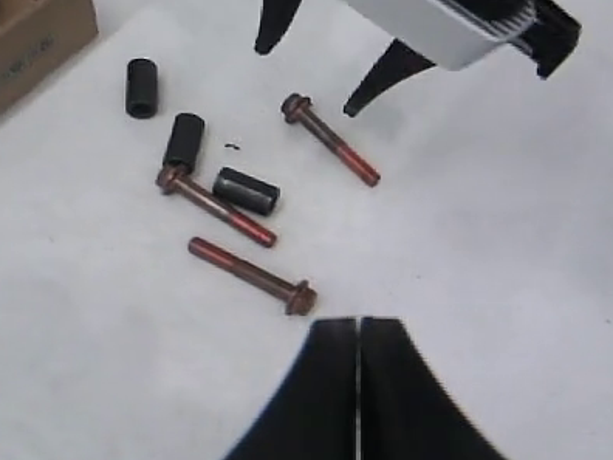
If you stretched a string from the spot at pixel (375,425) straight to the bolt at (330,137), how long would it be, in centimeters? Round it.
36
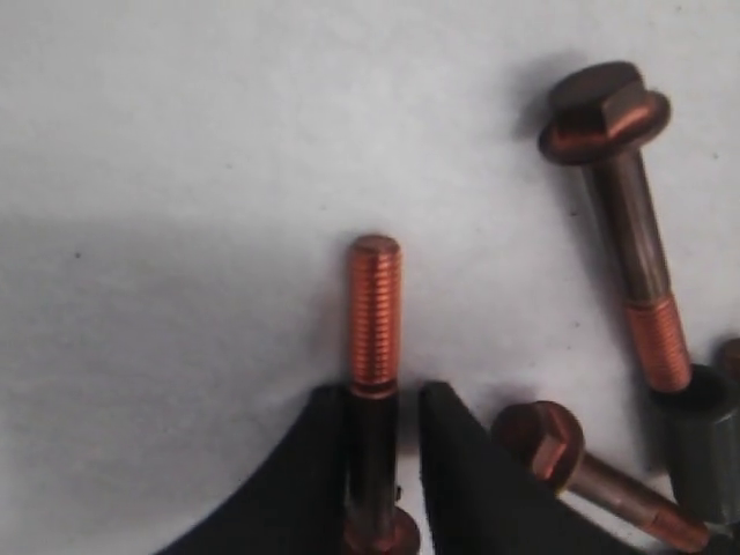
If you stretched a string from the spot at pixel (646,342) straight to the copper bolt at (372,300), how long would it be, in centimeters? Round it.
6
